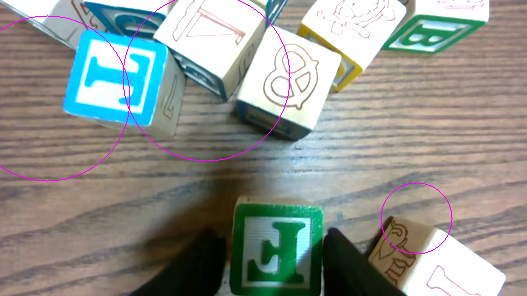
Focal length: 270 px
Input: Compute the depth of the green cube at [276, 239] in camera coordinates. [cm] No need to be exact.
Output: 8
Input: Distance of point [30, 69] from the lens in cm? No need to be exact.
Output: 12
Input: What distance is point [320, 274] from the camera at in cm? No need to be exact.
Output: 8
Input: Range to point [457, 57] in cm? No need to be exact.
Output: 13
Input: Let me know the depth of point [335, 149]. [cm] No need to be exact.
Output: 12
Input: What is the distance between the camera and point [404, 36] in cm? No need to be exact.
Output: 12
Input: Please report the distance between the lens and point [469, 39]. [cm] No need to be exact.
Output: 13
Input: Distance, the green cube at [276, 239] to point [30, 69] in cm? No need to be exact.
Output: 13
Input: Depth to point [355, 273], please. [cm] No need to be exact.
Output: 6
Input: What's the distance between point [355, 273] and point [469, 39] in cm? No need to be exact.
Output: 14
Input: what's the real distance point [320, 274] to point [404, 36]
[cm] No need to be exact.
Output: 10
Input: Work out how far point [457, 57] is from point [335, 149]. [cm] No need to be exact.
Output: 8
